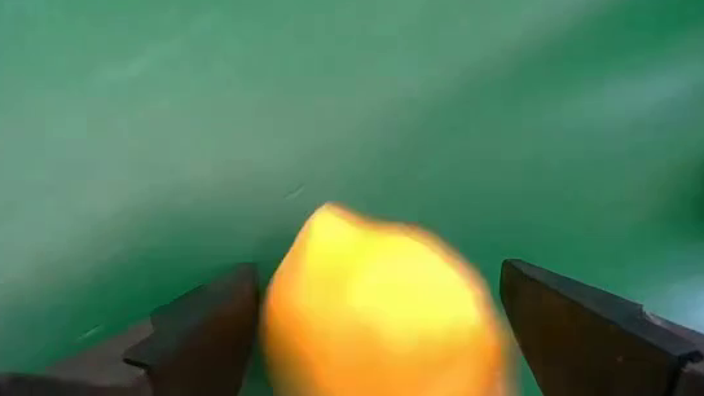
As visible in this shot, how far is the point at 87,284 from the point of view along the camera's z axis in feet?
0.33

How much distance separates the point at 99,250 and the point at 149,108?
0.04 meters

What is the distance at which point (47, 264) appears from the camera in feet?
0.32

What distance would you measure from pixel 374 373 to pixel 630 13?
0.21m

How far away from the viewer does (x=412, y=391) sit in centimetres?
8.8

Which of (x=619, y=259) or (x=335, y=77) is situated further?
(x=619, y=259)

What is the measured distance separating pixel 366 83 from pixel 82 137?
0.280 ft

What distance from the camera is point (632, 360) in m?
0.06

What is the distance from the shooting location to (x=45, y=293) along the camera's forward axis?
0.10 m

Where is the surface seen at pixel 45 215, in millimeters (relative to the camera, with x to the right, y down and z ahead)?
(-75, 4, 100)

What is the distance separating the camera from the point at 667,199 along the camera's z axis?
201 mm

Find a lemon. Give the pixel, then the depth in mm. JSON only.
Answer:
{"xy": [382, 329], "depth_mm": 91}

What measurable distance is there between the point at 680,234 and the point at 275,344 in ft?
0.67

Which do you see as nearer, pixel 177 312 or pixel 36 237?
pixel 177 312

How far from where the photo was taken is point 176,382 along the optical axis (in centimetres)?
6.4

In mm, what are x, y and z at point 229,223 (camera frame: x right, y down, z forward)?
(-35, 7, 118)

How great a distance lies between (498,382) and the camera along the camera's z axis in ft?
0.33

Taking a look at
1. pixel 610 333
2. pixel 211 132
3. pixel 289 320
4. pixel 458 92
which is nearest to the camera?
pixel 610 333
